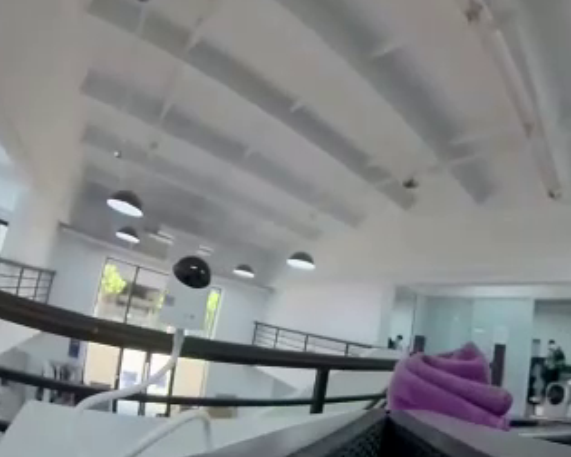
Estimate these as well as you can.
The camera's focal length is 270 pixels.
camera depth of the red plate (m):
no red plate visible
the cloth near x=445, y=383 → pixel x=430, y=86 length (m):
3.30
